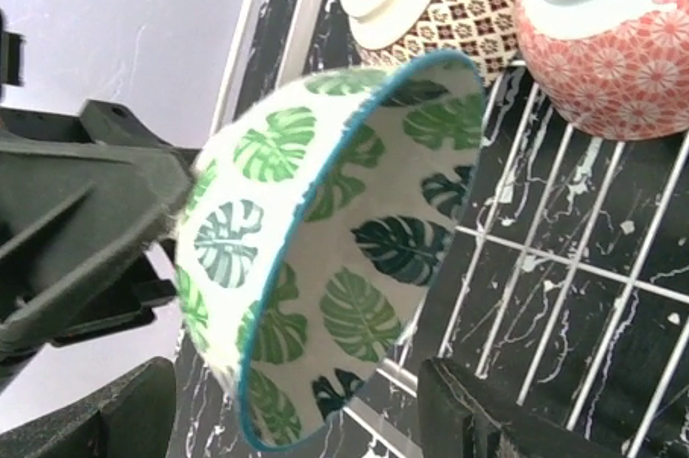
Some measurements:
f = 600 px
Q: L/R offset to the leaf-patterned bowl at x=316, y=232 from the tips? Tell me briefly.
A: Approximately 0.5cm right.
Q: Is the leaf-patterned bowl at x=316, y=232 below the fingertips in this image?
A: No.
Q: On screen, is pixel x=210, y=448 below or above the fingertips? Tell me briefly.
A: Pixel x=210, y=448 appears below the fingertips in the photo.
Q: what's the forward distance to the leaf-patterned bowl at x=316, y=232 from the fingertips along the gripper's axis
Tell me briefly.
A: 7.1cm in the pointing direction.
